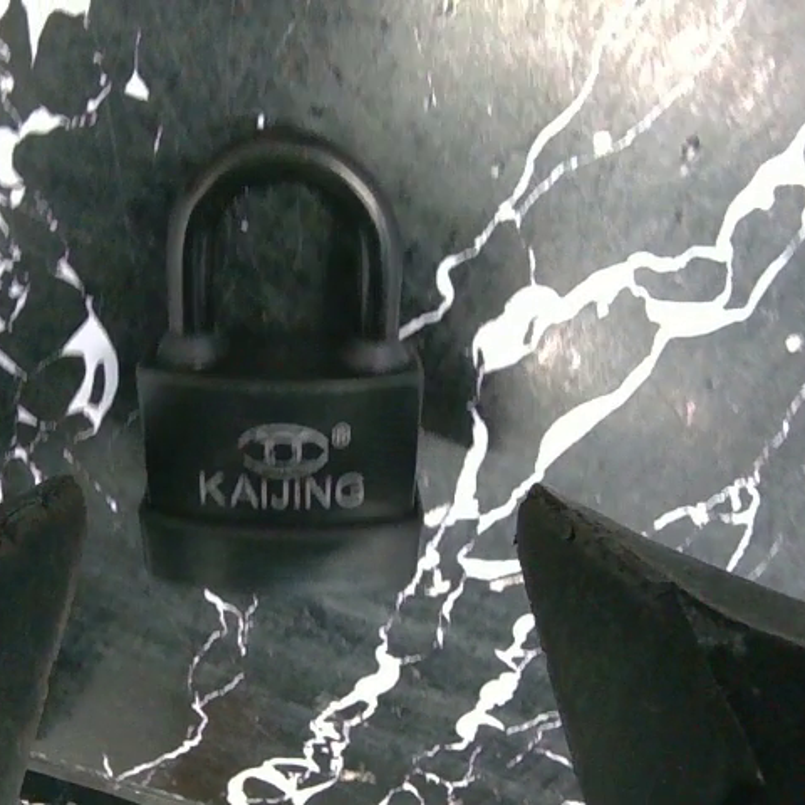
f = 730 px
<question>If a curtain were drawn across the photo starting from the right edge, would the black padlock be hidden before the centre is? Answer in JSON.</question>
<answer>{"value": "no"}</answer>
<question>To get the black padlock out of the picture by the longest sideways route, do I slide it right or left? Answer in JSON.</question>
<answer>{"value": "right"}</answer>
